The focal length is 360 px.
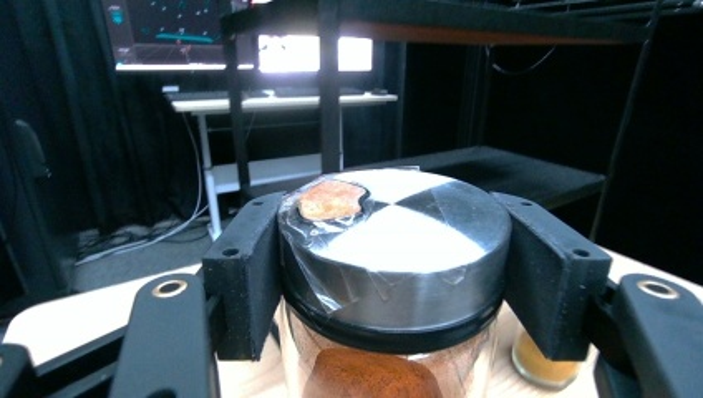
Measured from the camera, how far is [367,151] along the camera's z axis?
213.7 centimetres

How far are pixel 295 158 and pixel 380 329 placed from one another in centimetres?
187.8

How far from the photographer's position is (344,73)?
76.27 inches

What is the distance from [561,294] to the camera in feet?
0.23

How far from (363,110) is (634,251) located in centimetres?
140.2

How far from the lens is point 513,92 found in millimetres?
1377

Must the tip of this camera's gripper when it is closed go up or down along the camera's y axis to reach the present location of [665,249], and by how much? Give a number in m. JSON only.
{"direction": "down", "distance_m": 0.135}

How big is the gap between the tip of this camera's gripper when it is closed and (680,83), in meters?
1.24

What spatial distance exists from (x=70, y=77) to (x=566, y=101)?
6.530 feet

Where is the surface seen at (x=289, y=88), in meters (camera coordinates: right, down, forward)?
(-0.320, -0.571, 1.849)

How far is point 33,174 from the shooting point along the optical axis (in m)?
1.02

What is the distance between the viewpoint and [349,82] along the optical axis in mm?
1983

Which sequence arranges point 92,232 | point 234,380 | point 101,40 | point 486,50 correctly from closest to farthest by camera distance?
1. point 234,380
2. point 486,50
3. point 101,40
4. point 92,232

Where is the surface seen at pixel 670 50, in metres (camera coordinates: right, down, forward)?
(0.850, -0.398, 0.954)

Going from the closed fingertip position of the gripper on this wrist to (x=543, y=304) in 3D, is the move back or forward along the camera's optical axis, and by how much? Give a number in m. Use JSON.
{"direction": "back", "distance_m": 0.037}

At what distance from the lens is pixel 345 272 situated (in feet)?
0.22

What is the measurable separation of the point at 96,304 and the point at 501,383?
0.44m

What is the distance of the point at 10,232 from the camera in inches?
40.31

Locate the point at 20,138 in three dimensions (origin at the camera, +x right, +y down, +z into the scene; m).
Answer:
(-0.914, -0.170, 0.988)

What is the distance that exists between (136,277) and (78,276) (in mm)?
241

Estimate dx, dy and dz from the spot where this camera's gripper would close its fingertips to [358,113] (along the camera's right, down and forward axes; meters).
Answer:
(0.032, -0.492, 1.913)

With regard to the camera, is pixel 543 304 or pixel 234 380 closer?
pixel 543 304

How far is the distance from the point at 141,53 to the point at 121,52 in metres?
0.07

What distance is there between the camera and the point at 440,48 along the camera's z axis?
1.65 metres

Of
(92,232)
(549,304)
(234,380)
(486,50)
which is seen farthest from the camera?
(92,232)

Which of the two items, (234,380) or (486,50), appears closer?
(234,380)

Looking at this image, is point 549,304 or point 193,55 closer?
point 549,304
